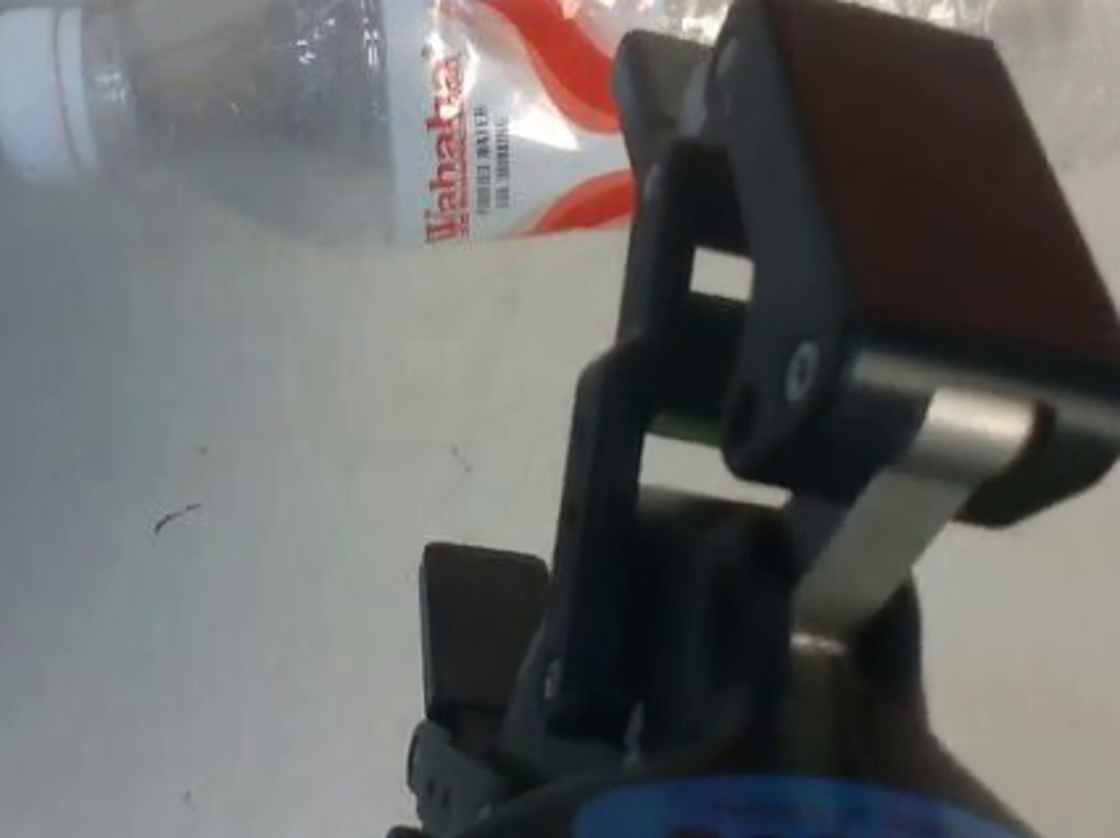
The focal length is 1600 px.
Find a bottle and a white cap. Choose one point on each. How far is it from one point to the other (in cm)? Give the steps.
Bottle: pixel (367, 64), depth ≈ 27.8 cm
White cap: pixel (35, 43), depth ≈ 29.5 cm
Offset across the image ≈ 6.2 cm
Depth offset = 29.5 - 27.8 = 1.7 cm
Straight-line distance = √(offset across the image² + depth offset²) = √(6.2² + 1.7²) = 6.4 cm
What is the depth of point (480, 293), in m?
0.39
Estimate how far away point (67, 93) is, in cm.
29.4
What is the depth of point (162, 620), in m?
0.46
